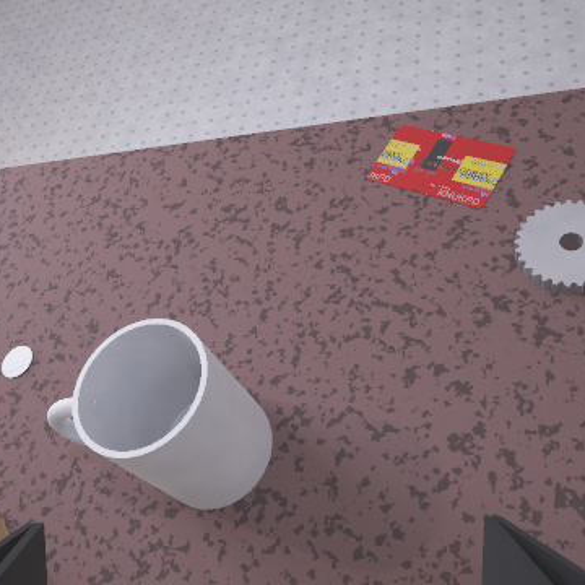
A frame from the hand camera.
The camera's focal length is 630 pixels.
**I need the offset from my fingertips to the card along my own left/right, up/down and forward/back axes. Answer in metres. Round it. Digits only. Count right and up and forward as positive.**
0.12, 0.10, 0.32

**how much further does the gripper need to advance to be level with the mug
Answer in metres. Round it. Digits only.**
0.24

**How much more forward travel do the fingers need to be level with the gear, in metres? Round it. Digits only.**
0.23

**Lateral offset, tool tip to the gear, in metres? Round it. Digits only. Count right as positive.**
0.17

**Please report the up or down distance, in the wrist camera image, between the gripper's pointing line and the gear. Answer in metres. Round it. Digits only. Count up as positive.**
0.04

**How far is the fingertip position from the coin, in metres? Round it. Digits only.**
0.39

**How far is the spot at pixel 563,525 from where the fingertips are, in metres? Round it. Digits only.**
0.23

